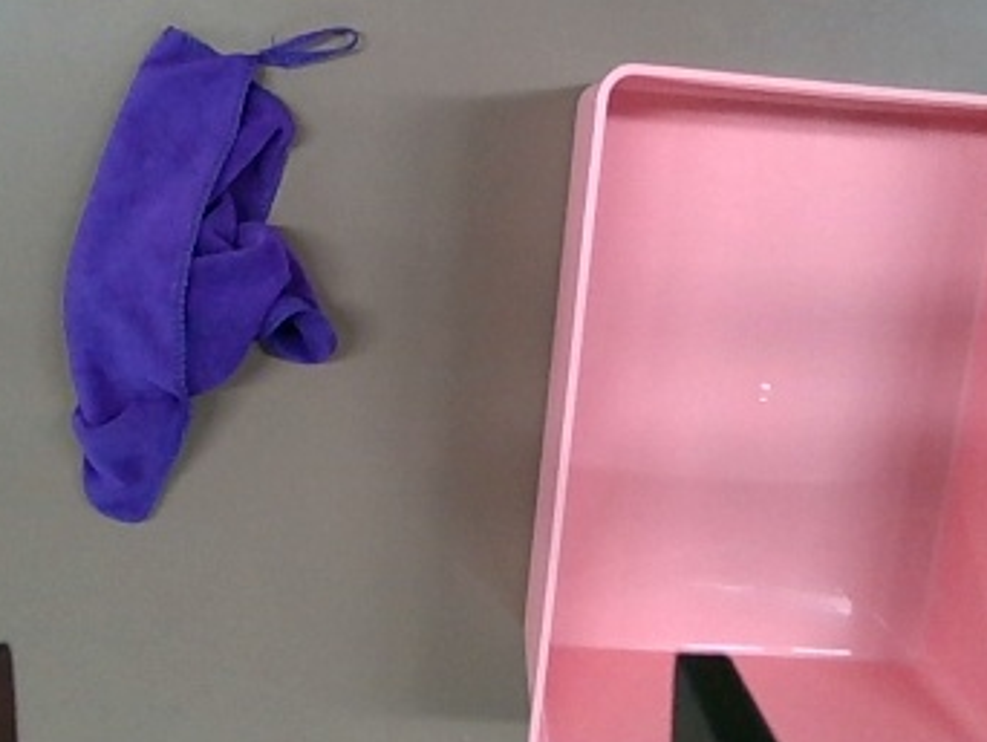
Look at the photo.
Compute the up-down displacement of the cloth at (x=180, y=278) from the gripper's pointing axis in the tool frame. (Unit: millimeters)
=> 13 mm up.
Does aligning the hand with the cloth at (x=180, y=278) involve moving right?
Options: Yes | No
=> No
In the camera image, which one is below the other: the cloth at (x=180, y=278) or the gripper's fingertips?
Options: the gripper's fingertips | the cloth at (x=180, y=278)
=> the gripper's fingertips
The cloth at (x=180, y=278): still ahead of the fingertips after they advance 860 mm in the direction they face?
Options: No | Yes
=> No
